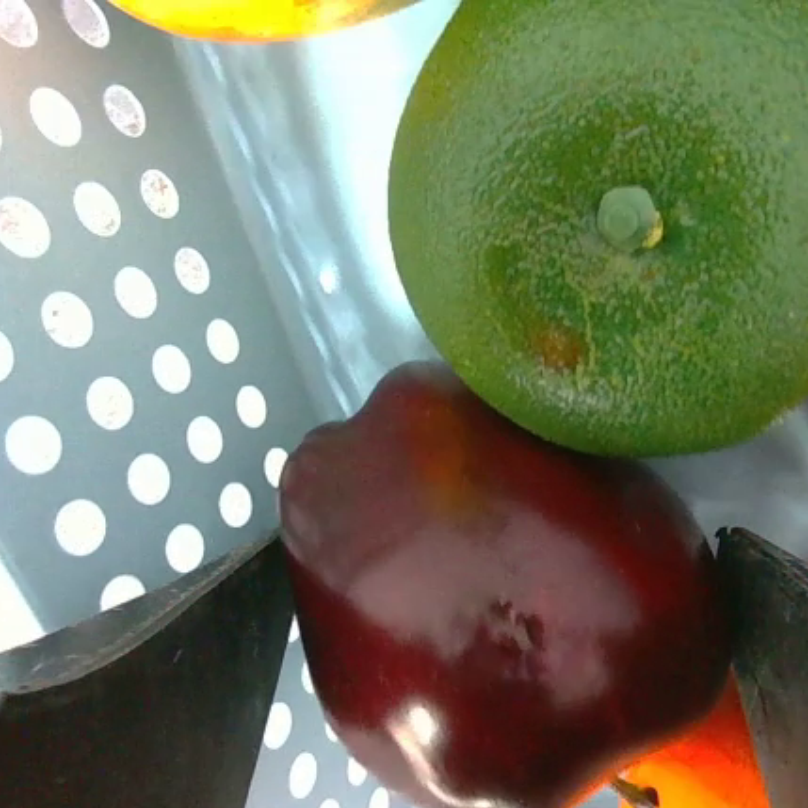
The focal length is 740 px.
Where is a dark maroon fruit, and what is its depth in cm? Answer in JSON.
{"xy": [503, 643], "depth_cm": 10.4}
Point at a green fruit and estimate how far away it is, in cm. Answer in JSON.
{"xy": [663, 210], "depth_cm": 8.5}
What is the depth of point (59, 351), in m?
0.111
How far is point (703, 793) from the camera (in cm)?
13.0
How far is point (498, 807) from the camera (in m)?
0.106
